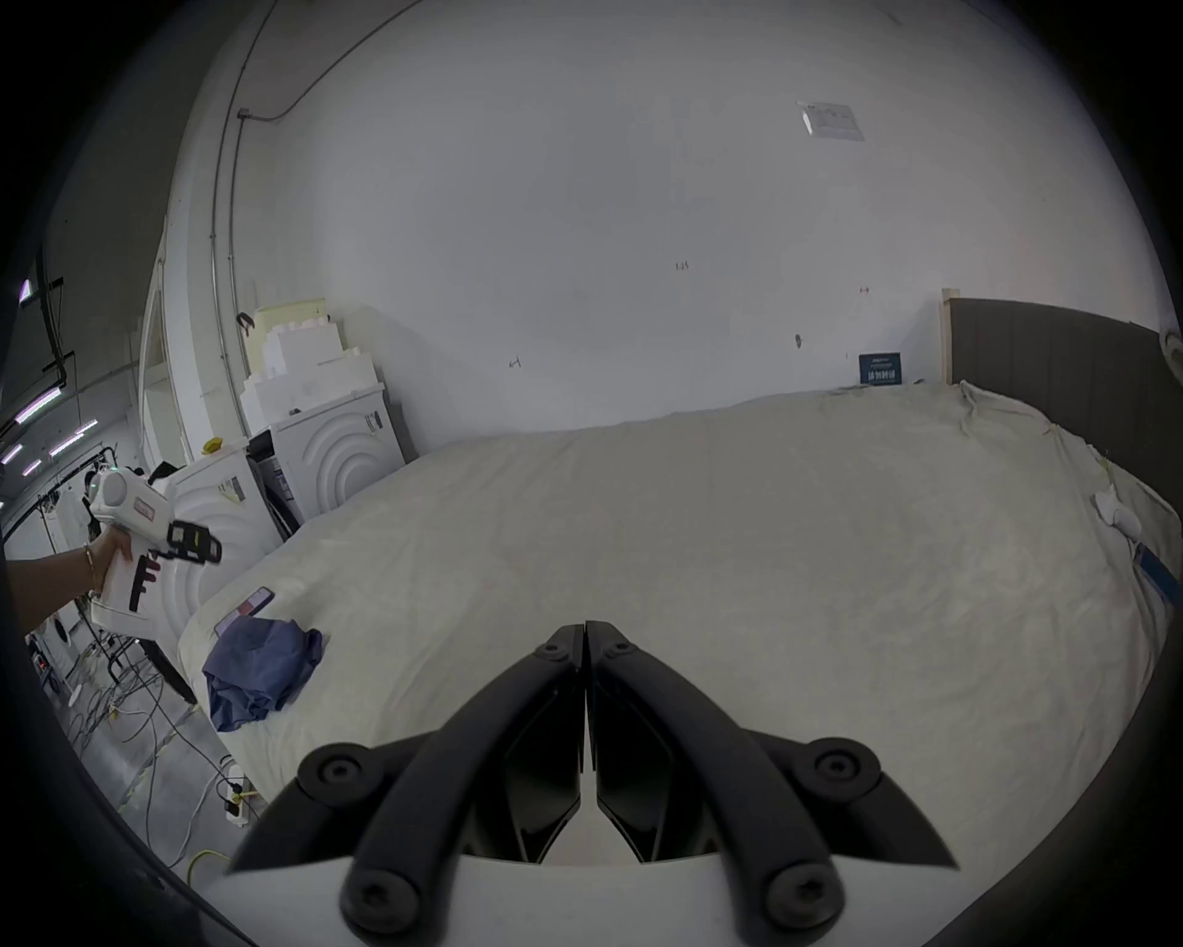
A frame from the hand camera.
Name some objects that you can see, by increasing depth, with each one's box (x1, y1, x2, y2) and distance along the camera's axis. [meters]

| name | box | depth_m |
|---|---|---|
| dark blue box | [859, 353, 902, 385] | 0.886 |
| white washing machine | [263, 383, 404, 524] | 0.998 |

